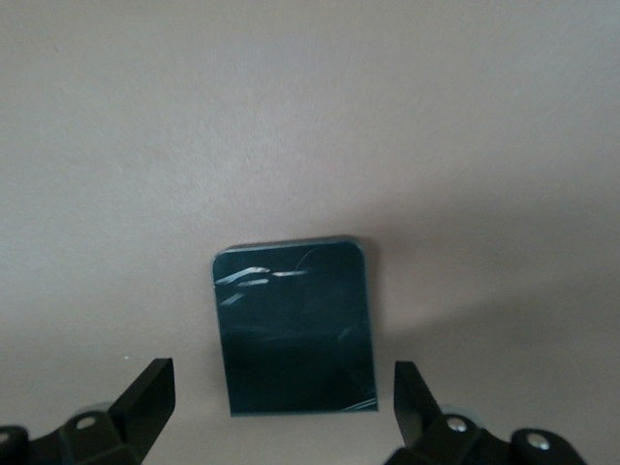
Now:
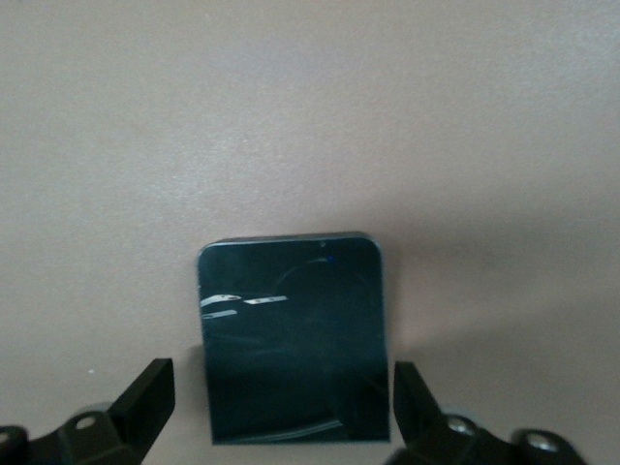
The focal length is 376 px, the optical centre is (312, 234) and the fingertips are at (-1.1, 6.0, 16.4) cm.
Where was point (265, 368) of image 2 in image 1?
[272, 352]
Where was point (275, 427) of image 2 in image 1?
[283, 401]
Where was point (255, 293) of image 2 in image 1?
[260, 290]
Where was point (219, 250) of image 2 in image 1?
[229, 256]
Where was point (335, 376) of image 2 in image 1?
[330, 357]
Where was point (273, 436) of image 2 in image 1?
[282, 408]
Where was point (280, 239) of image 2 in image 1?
[280, 245]
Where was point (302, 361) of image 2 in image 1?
[302, 346]
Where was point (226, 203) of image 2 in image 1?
[234, 214]
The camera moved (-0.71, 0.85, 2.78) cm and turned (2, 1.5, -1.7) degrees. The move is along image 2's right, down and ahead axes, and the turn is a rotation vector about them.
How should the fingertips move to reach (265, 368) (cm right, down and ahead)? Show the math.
In image 1: (272, 352)
Lens distortion: small
Without the rotation = (272, 352) rotated by (-2, -1.5, 1.7) degrees = (258, 366)
Parallax in x = 258 − 265 = -7 px, too small to triangulate
Depth ≈ 14.8 cm
Right of the camera = (x − centre x) × depth / focal length = (265 − 312) × 14.8 / 376 = -1.9 cm
Down from the camera = (y − centre y) × depth / focal length = (368 − 234) × 14.8 / 376 = 5.3 cm
From the fingertips = (right, down, depth) − fingertips = (-1.9, 5.3, 14.8) − (-1.1, 6.0, 16.4) = (-0.8, -0.7, -1.6) cm
Between the fingers? yes
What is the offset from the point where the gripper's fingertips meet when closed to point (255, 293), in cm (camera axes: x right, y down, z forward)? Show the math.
In image 1: (260, 290)
Lens distortion: small
Without the rotation = (260, 290) rotated by (-2, -1.5, 1.7) degrees = (248, 302)
Parallax in y = 302 − 293 = 9 px, too small to triangulate
Depth ≈ 14.6 cm
Right of the camera = (x − centre x) × depth / focal length = (255 − 312) × 14.6 / 376 = -2.2 cm
Down from the camera = (y − centre y) × depth / focal length = (293 − 234) × 14.6 / 376 = 2.3 cm
From the fingertips = (right, down, depth) − fingertips = (-2.2, 2.3, 14.6) − (-1.1, 6.0, 16.4) = (-1.1, -3.7, -1.8) cm
Between the fingers? no
